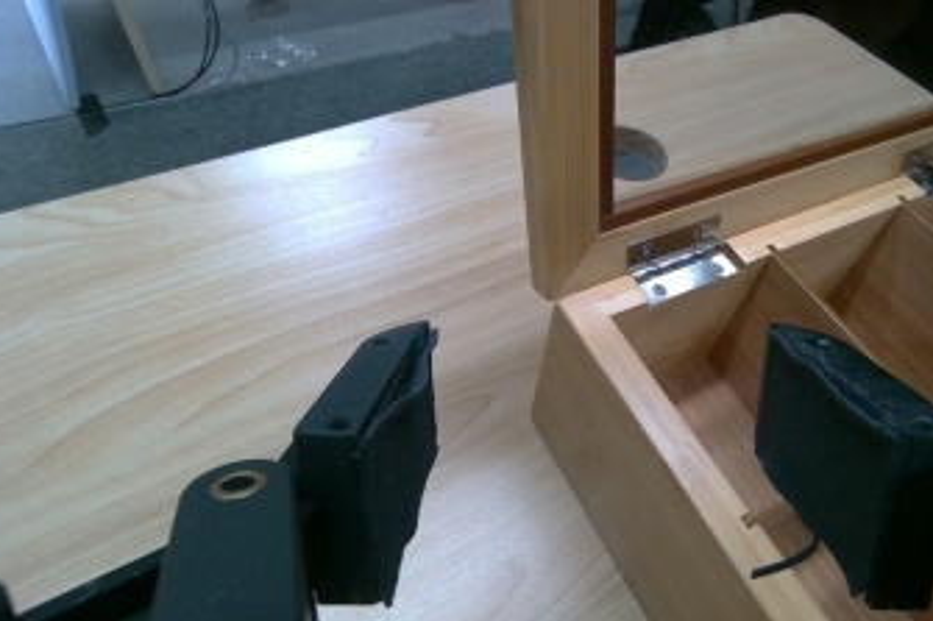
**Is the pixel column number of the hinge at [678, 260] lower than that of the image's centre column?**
no

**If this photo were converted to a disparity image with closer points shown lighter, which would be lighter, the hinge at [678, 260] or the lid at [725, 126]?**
the hinge

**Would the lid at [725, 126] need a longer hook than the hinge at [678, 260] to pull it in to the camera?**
yes

